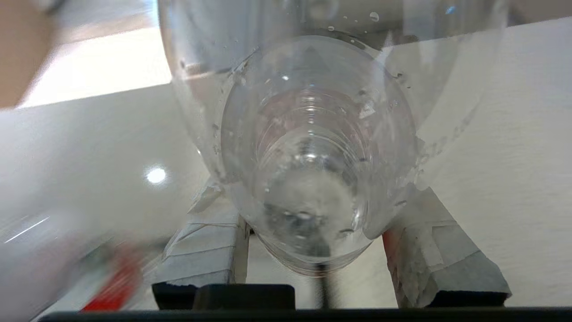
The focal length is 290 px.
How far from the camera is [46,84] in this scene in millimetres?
1866

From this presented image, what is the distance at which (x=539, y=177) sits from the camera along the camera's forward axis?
0.255 metres

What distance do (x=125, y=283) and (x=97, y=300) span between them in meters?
0.023

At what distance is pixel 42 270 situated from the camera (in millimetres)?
248

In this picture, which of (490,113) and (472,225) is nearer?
(472,225)

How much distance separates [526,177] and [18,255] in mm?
468

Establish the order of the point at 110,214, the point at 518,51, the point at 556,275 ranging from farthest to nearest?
the point at 518,51 > the point at 110,214 > the point at 556,275

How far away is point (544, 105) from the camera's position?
0.298 metres

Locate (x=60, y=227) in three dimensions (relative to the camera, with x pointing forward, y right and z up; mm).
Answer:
(271, -220, -63)

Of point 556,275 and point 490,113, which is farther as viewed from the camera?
point 490,113

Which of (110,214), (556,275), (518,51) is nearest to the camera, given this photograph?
(556,275)

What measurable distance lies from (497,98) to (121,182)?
41.1 cm

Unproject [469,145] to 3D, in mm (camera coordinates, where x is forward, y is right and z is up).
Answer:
(280, 177, 17)

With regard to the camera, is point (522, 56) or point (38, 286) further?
point (522, 56)

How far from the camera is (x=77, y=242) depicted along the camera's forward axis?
260 millimetres

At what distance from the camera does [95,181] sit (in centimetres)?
29.8

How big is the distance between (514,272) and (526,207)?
61mm

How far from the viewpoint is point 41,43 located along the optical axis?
2.040m

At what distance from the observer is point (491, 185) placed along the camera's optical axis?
0.835 ft

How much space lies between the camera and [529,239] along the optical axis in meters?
0.226

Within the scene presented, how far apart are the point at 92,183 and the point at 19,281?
0.101 meters

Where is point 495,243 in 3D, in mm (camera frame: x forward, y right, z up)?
(227, 165, -66)

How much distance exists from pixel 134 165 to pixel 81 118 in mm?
121
